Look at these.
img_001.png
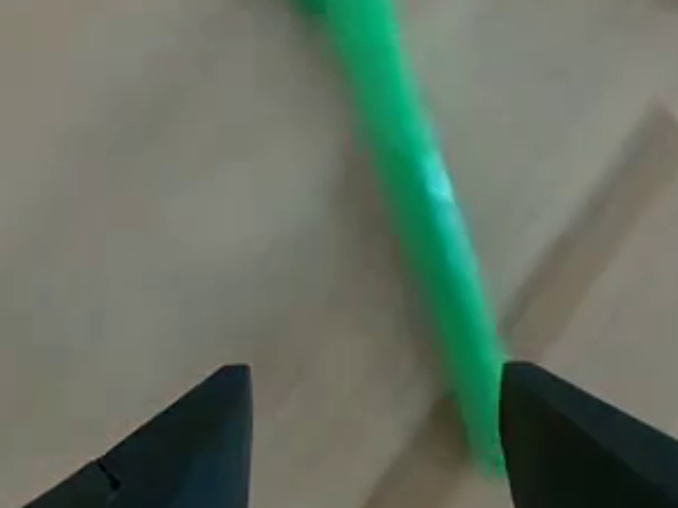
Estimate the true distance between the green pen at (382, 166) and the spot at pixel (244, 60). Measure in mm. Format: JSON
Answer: {"answer_mm": 29}
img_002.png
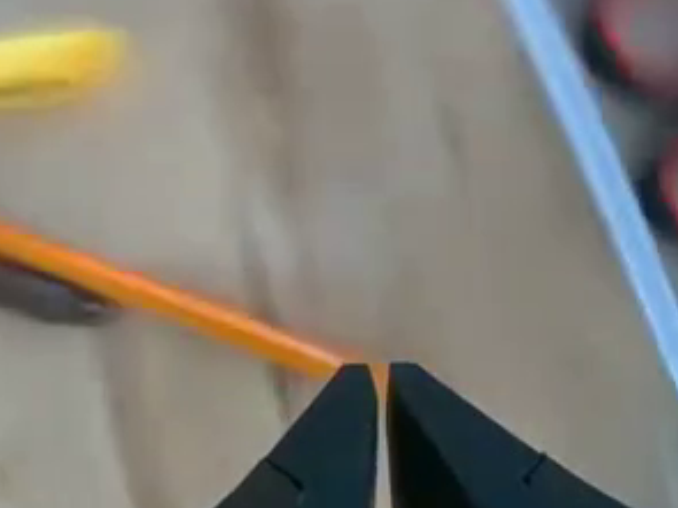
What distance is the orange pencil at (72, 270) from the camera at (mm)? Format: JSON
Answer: {"answer_mm": 182}
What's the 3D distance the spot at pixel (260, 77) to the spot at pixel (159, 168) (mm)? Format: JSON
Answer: {"answer_mm": 33}
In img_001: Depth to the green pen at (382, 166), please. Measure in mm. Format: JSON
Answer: {"answer_mm": 129}
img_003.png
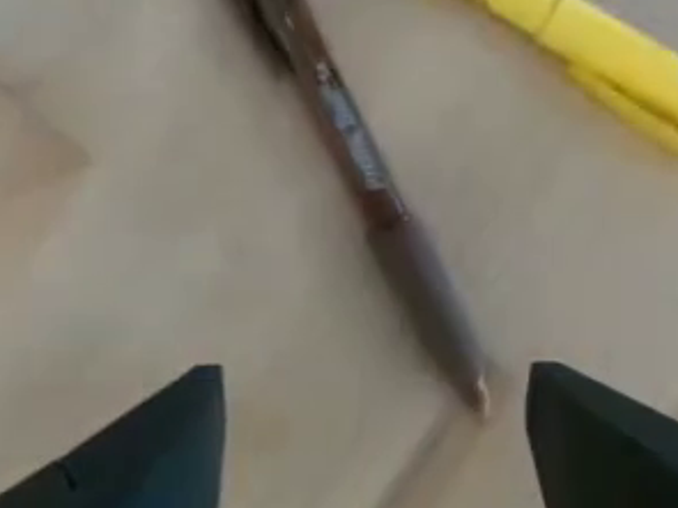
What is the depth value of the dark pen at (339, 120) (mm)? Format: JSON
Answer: {"answer_mm": 157}
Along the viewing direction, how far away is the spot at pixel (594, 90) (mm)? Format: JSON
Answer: {"answer_mm": 162}
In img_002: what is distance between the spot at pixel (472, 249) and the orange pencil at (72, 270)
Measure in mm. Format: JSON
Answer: {"answer_mm": 97}
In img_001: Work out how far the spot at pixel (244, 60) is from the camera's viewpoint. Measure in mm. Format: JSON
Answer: {"answer_mm": 127}
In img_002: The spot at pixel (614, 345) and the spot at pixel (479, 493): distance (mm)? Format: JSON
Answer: {"answer_mm": 115}
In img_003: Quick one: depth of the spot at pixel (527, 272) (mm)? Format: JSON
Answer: {"answer_mm": 160}
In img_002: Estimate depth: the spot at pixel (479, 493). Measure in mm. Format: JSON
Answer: {"answer_mm": 68}
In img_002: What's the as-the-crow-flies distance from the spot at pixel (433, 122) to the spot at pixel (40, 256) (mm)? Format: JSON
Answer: {"answer_mm": 101}
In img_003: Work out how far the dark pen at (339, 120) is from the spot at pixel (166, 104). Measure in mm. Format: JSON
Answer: {"answer_mm": 36}
